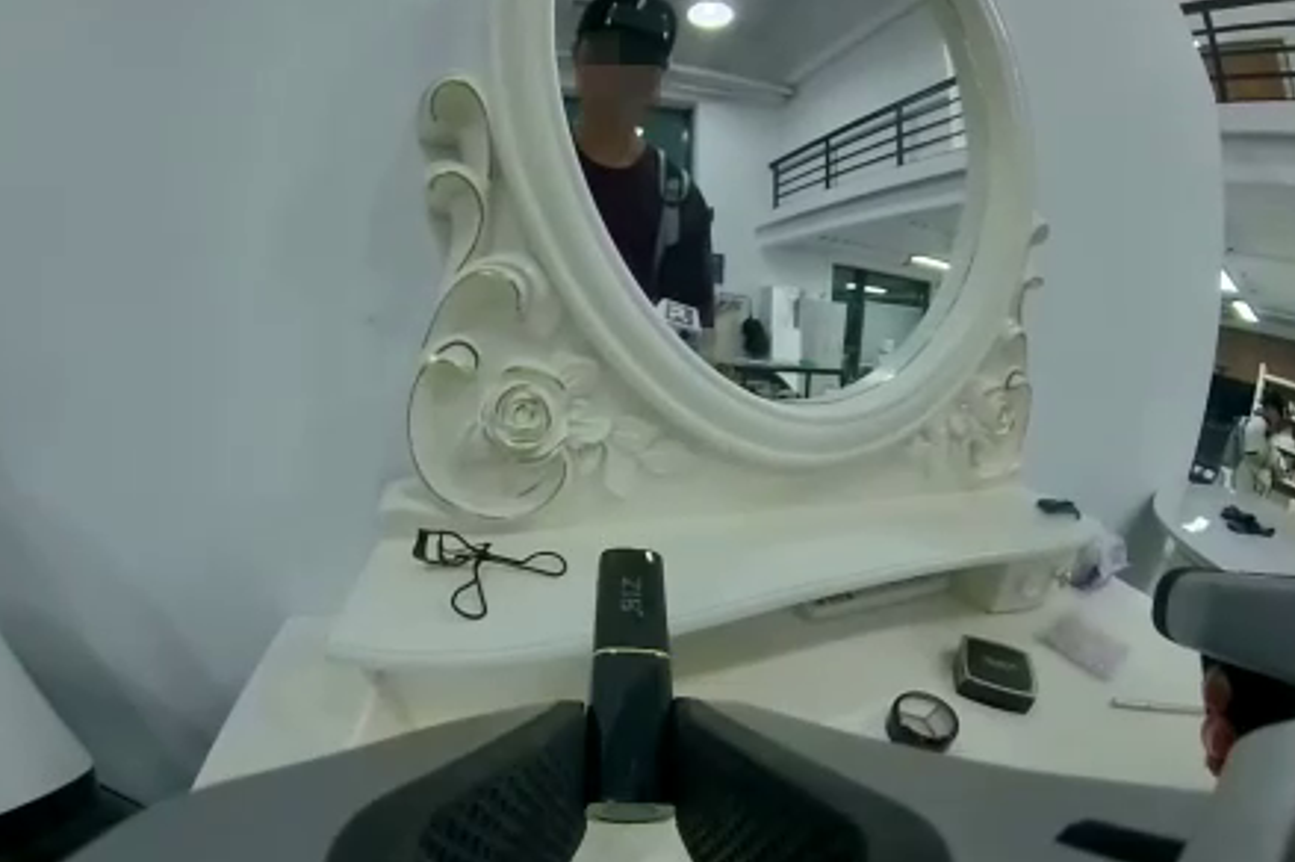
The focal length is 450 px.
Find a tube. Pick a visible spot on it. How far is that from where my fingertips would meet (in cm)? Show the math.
Where the fingertips would meet: pixel (657, 694), depth ≈ 11.0 cm
Tube: pixel (626, 677), depth ≈ 10.7 cm
Forward = object depth − fingertip depth = 10.7 − 11.0 = -0.3 cm
Right of the fingertips ≈ -0.8 cm
Down from the fingertips ≈ -0.6 cm
Total distance = √(forward² + right² + down²) = √((-0.3)² + (-0.8)² + (-0.6)²) = 1.0 cm
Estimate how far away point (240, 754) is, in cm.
22.5
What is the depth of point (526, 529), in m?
0.35
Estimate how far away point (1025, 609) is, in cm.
38.3
